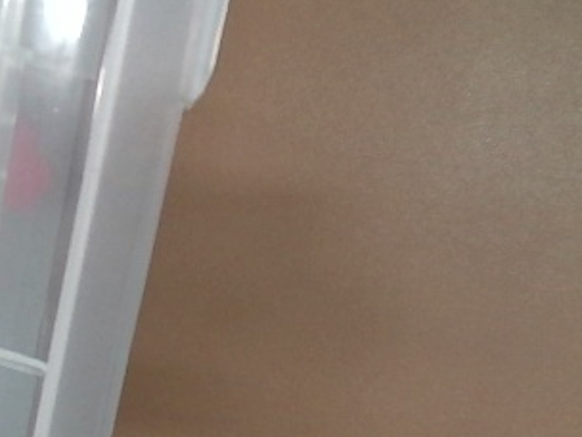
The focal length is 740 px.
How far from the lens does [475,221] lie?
0.300m

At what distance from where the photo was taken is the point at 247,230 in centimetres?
30.4

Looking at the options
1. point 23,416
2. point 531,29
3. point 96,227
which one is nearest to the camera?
point 96,227

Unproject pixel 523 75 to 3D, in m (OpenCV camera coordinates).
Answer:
(0.085, -0.052, 0.296)

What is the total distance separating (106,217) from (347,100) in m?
0.169

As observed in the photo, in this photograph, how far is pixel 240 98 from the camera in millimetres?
300

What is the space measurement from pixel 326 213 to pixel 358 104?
1.72 inches

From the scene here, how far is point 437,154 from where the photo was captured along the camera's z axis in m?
0.299

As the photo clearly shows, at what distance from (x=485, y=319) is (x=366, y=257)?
52 mm

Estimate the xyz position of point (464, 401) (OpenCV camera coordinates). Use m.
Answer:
(0.070, 0.074, 0.306)

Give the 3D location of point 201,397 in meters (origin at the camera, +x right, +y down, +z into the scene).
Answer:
(-0.038, 0.077, 0.310)

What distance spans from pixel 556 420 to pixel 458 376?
4.2cm

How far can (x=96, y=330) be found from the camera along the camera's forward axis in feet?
0.510

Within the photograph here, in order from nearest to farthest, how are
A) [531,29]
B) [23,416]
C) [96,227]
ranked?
[96,227] < [23,416] < [531,29]

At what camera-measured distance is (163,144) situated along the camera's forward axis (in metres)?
0.162

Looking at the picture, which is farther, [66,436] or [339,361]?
[339,361]

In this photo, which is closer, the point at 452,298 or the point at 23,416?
the point at 23,416

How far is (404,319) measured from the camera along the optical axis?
30.4 cm

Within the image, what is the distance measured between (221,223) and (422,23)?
107 mm

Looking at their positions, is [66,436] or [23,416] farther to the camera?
[23,416]

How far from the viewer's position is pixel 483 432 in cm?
30.6

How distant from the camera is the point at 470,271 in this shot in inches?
11.89

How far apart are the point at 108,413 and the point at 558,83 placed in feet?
0.695
